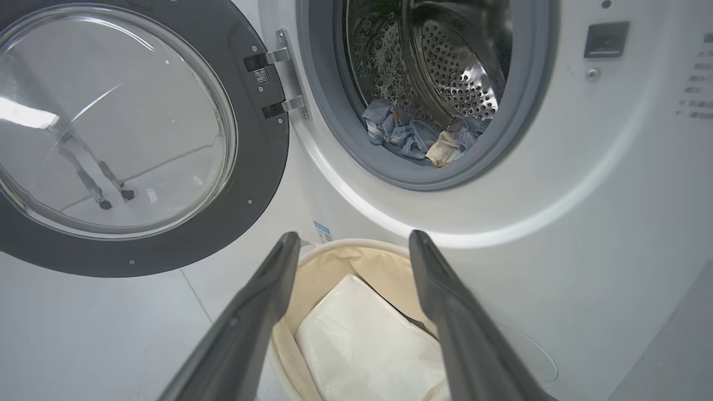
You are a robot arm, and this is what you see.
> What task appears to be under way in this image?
A gripper appears to be moving laundry between a washing machine and a basket.
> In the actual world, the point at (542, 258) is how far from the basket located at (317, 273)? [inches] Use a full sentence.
As the crow flies, the point at (542, 258) to the basket located at (317, 273) is 13.5 inches.
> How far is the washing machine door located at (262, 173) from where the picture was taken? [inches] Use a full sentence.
Relative to the camera, the washing machine door located at (262, 173) sits at a depth of 18.7 inches.
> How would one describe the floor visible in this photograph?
The floor is pale and smooth, with a thin seam line running across it.
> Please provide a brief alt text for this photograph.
Gripper before an open front-loading washing machine
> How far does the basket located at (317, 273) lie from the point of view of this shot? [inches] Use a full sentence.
The z-distance from the camera to the basket located at (317, 273) is 19.2 inches.
